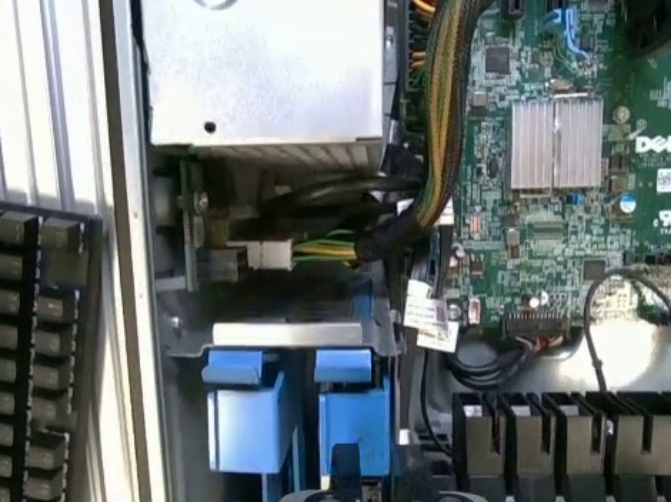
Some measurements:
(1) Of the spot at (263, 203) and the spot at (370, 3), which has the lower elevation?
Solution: The spot at (263, 203)
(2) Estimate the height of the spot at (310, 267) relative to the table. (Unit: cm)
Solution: About 8.4 cm
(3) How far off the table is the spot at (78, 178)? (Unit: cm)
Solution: About 0.0 cm
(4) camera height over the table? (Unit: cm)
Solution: About 31.7 cm
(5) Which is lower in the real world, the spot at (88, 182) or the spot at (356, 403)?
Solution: The spot at (88, 182)
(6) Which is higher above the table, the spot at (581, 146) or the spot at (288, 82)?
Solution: The spot at (288, 82)
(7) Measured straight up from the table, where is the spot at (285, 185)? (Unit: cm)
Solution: About 9.0 cm
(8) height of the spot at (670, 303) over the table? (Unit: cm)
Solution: About 2.8 cm
